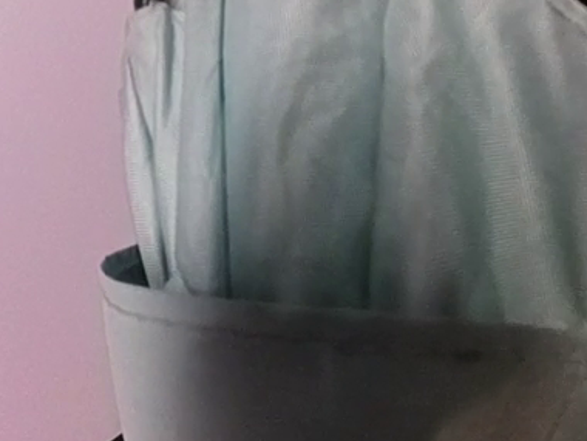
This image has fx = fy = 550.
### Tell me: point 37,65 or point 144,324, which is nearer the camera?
point 144,324

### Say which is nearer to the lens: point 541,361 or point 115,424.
point 541,361

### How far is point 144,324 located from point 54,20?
47.3 cm

